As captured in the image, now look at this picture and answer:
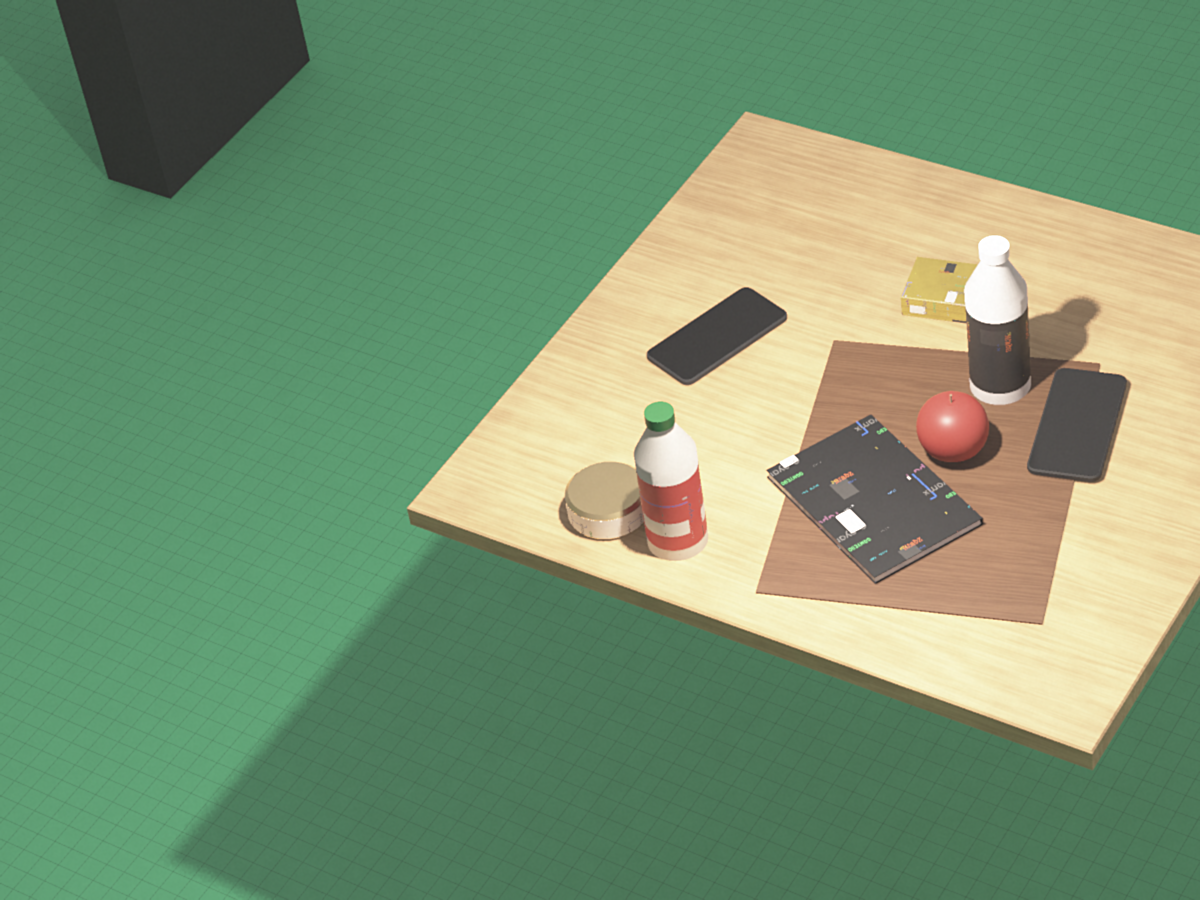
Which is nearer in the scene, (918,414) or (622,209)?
(918,414)

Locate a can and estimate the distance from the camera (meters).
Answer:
(604, 500), 3.166 meters

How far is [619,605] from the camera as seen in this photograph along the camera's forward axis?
4.152m

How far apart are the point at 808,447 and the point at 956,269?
296mm

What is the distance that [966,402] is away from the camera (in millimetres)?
3156

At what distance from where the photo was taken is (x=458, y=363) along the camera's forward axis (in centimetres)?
453.9

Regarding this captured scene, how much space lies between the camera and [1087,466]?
315.1 centimetres

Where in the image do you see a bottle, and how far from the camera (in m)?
(997, 326), 3.168 m

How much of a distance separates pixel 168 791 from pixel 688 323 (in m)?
1.070

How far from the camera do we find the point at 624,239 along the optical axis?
4695 millimetres

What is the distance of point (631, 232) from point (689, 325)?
4.387ft

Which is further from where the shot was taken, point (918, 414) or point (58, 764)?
point (58, 764)

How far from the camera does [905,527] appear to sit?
311.8 centimetres

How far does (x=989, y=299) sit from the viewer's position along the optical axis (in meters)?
3.151

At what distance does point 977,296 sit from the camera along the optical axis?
3.157 meters

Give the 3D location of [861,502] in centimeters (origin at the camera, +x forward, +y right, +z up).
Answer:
(315.0, 26.3, -5.3)

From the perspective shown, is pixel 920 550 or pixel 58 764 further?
pixel 58 764

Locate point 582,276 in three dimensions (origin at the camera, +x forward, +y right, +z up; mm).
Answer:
(4645, -26, 257)

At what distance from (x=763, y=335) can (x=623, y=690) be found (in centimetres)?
81.8
